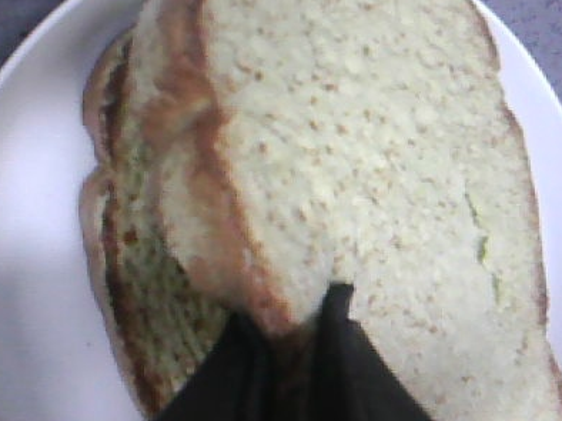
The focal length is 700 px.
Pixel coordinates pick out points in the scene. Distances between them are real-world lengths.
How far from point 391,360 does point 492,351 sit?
0.082 ft

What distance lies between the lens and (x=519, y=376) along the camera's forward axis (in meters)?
0.145

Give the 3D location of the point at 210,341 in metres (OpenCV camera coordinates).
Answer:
(-0.012, 0.023, 0.124)

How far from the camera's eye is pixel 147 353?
5.45 inches

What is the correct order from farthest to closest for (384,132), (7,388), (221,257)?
(7,388) > (384,132) > (221,257)

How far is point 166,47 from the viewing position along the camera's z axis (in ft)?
0.396

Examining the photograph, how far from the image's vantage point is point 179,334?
0.433 feet

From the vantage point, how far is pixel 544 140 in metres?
0.209

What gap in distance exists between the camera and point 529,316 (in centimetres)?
14.9

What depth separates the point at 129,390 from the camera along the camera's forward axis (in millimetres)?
156

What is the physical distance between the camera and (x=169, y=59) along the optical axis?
12.0cm

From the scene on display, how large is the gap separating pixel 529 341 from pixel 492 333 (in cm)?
1.1

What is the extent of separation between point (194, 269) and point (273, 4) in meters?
0.049

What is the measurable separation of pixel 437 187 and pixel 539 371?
1.82 inches

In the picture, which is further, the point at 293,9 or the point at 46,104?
the point at 46,104

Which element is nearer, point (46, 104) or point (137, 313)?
point (137, 313)

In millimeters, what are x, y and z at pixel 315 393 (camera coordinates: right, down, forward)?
(5, 28, 107)

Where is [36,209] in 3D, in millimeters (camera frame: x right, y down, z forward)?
(-55, 0, 161)

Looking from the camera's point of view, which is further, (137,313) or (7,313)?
(7,313)

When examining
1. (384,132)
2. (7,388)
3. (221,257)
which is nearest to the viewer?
(221,257)

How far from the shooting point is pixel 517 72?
0.669 ft
